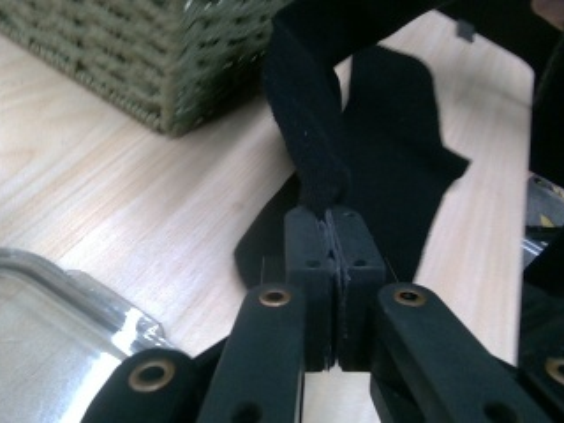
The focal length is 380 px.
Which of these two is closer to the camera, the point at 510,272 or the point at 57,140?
the point at 57,140

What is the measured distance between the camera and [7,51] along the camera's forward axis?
19.8 cm

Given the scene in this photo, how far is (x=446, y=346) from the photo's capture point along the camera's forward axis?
56 mm

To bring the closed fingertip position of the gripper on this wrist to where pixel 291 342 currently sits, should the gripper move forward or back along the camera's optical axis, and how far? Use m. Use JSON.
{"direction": "back", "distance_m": 0.056}

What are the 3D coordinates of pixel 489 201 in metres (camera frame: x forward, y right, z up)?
(0.248, 0.135, 0.006)

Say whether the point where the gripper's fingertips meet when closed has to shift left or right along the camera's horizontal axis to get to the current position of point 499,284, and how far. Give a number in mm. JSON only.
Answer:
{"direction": "right", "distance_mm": 108}

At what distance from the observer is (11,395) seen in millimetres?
115

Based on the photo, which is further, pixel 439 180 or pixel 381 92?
pixel 381 92

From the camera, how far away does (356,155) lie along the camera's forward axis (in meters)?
0.24

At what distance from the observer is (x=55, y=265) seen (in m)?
0.14

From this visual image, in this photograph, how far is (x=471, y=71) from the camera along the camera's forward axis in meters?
0.36

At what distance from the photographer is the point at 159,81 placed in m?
0.17

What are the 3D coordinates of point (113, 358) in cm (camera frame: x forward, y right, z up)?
(12.9, -5.7, -5.0)

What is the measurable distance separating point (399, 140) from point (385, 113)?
26 millimetres

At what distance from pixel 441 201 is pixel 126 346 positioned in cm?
19.0

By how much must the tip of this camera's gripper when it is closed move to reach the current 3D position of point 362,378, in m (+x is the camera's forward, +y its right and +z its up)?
(0.037, 0.021, -0.058)

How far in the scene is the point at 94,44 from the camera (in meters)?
0.18

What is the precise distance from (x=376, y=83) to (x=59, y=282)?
244 mm

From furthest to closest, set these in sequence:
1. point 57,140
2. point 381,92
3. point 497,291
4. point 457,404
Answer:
point 381,92
point 497,291
point 57,140
point 457,404

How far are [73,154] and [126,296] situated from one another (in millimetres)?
75

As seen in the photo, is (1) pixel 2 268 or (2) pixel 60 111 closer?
(1) pixel 2 268

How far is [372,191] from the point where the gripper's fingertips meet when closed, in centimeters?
11.9

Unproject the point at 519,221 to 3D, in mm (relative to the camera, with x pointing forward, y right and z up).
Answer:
(245, 153, -6)

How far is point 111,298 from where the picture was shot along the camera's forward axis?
0.14 meters

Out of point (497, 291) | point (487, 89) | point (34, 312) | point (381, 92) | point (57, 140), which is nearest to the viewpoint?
point (34, 312)

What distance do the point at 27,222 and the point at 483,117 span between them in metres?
0.33

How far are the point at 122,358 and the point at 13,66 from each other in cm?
16.1
